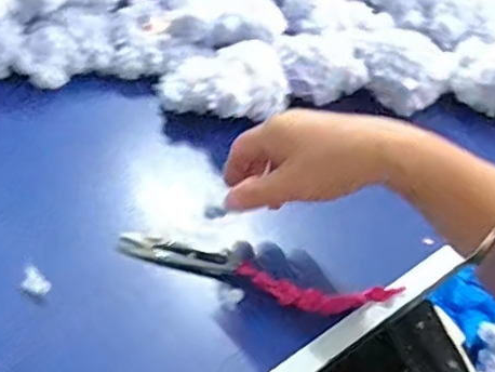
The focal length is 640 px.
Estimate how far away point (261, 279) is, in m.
0.509
